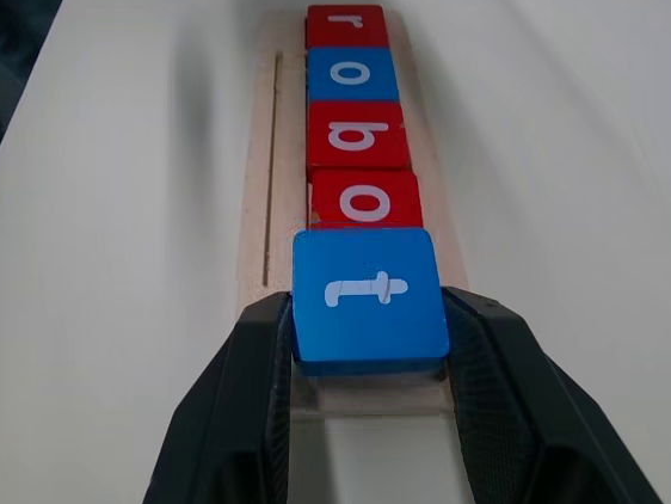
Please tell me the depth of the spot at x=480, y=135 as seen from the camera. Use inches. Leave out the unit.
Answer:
6.7
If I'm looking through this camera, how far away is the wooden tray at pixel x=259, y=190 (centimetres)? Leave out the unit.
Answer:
14.4
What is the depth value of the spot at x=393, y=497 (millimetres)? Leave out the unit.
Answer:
101
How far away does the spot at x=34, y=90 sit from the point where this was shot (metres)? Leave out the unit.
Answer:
0.183
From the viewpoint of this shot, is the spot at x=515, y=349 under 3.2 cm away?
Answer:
No.
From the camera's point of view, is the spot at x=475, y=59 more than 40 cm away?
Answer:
No.
